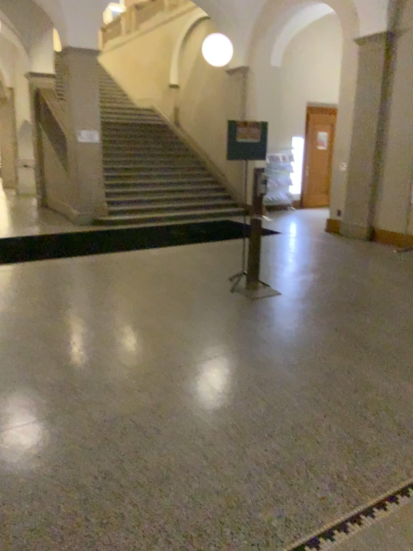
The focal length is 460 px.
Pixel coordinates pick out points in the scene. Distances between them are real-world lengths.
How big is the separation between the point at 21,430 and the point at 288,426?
4.95 ft

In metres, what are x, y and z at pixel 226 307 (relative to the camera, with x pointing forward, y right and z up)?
(4.62, 0.20, -0.39)

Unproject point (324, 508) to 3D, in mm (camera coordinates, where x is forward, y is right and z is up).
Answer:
(2035, 529, -1058)

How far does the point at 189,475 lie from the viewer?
223 centimetres

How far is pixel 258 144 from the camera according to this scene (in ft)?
16.3

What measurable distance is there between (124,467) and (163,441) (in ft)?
0.91

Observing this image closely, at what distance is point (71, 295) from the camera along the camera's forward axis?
498cm

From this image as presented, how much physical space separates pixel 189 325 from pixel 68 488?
85.3 inches

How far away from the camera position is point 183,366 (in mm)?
3381

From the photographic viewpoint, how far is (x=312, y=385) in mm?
3123

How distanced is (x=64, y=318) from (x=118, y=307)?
55cm

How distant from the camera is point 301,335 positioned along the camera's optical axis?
13.0 ft

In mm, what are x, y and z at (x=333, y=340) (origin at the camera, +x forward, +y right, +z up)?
(3875, 1080, -596)

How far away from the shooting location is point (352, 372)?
10.9ft

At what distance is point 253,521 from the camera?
1960 millimetres

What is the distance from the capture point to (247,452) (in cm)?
241

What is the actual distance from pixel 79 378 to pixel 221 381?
0.98m

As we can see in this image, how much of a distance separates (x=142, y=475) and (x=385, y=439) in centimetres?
134

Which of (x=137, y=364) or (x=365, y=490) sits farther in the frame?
(x=137, y=364)
